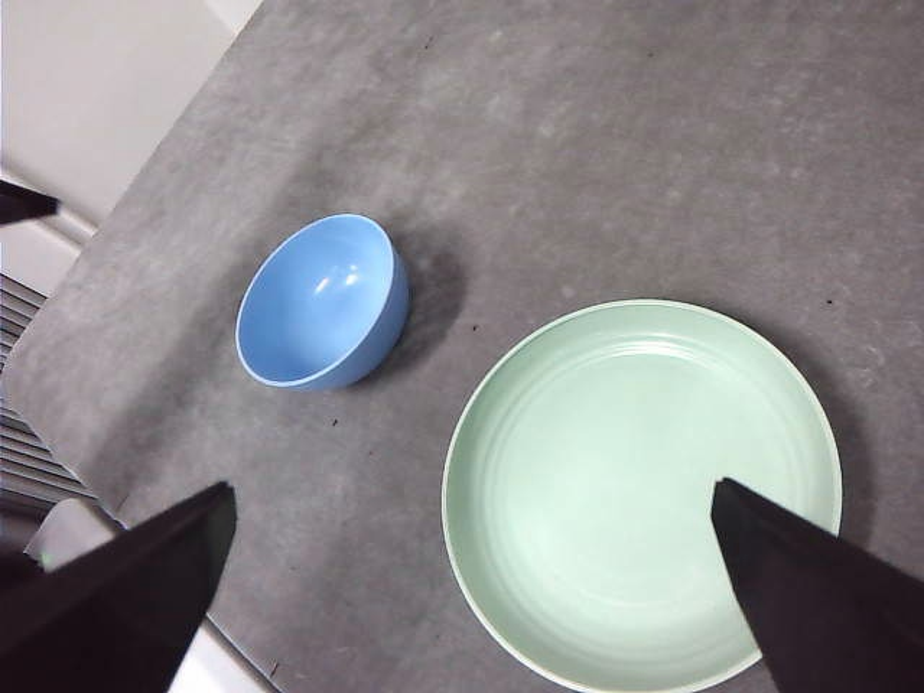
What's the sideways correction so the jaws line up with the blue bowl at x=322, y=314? left: 0.117 meters
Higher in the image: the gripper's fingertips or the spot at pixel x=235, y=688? the gripper's fingertips
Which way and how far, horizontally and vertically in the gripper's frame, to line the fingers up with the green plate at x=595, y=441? right: 0.068 meters, down: 0.110 meters
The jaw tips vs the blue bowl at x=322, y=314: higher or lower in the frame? lower
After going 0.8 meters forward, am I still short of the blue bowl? no
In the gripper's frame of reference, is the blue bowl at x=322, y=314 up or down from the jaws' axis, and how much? down: 0.089 meters
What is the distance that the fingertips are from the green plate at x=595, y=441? approximately 0.251 meters
